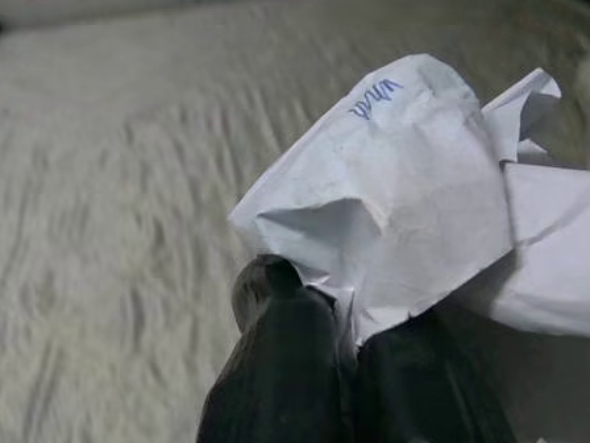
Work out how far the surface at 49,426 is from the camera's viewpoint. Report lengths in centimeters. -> About 44.7 cm from the camera.
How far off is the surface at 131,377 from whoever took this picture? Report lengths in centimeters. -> Depth: 47.9 cm.
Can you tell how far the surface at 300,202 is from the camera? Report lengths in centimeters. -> Somewhere near 8.2 cm.
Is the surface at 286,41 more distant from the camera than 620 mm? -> yes
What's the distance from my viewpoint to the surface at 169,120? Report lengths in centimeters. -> I'd estimate 84.6 cm.
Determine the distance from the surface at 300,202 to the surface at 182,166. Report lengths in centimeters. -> I'd say 68.2 cm.
